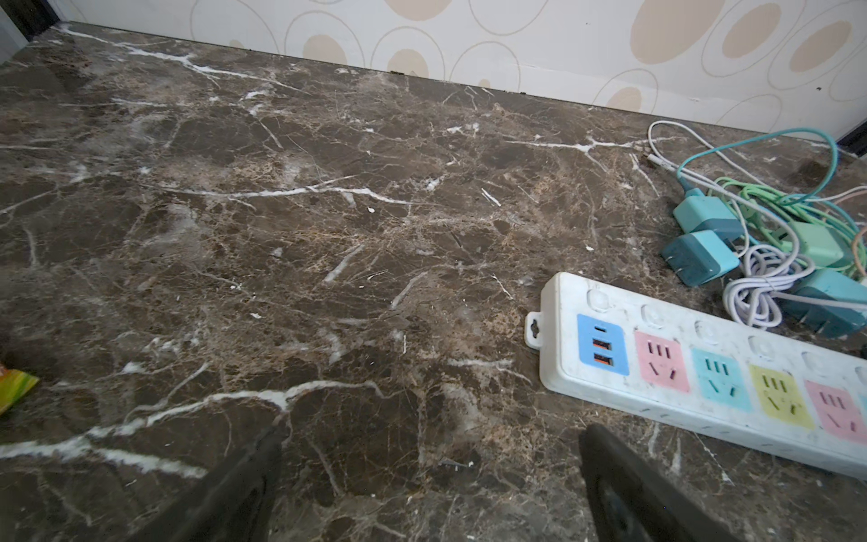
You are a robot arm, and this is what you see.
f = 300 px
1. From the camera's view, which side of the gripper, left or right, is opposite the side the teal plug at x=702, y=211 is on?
Left
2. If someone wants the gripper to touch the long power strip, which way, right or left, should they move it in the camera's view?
Right
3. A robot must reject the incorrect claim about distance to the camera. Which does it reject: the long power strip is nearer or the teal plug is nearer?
The teal plug is nearer
